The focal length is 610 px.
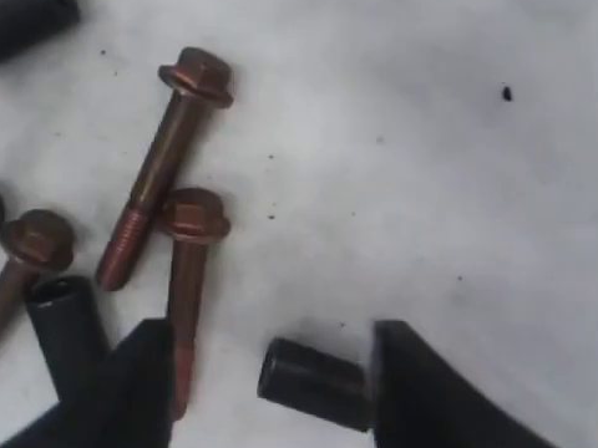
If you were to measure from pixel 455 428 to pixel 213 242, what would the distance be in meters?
0.098

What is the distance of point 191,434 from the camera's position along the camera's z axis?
0.658ft

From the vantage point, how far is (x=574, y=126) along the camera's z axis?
17.0 cm

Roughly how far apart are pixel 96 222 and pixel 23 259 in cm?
2.3

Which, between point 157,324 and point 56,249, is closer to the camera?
point 157,324

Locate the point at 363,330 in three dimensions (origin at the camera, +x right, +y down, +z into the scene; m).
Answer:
(0.020, 0.032, 0.189)

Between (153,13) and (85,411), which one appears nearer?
(85,411)

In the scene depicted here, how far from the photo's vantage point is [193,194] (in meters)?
0.165

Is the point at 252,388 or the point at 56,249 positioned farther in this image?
the point at 252,388

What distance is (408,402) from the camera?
0.319 ft

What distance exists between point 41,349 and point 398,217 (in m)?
0.110

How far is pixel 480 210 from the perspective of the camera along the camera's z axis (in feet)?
0.581

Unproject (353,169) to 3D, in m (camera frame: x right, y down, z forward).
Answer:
(0.015, -0.015, 0.173)

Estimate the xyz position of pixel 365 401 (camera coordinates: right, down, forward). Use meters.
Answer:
(0.019, 0.052, 0.182)

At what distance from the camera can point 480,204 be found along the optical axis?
177 mm

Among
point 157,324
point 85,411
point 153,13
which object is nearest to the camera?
point 85,411

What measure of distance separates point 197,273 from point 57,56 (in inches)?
2.78

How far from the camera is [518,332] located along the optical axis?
0.190 metres

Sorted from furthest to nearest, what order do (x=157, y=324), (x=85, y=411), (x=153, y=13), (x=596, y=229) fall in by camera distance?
(x=596, y=229) → (x=153, y=13) → (x=157, y=324) → (x=85, y=411)

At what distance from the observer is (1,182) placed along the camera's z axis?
0.567 ft

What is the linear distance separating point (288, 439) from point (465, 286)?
0.075 m

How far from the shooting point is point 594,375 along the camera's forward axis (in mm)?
195
